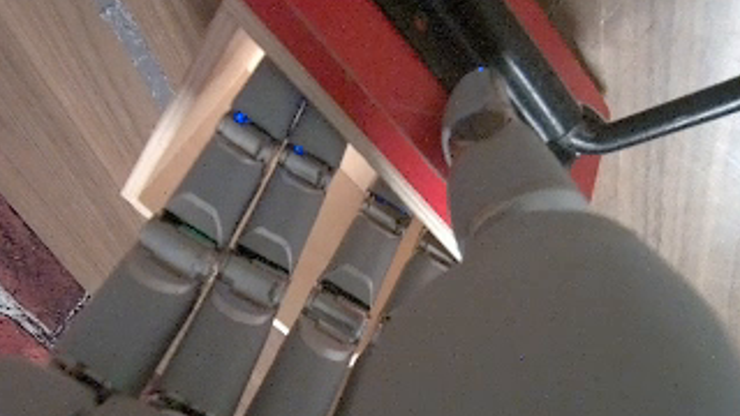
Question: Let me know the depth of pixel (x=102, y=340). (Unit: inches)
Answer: Measured from the camera, pixel (x=102, y=340) is 3.6 in away.

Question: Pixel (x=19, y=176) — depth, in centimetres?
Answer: From the lens, pixel (x=19, y=176) is about 41.2 cm away.

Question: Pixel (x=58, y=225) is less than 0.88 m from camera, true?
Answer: Yes.

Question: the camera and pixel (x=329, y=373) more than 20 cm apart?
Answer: No.

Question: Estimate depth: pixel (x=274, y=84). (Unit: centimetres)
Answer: The z-distance from the camera to pixel (x=274, y=84) is 13.1 cm.

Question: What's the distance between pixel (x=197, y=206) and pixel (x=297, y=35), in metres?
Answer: The vector from pixel (x=197, y=206) to pixel (x=297, y=35) has a length of 0.042 m.

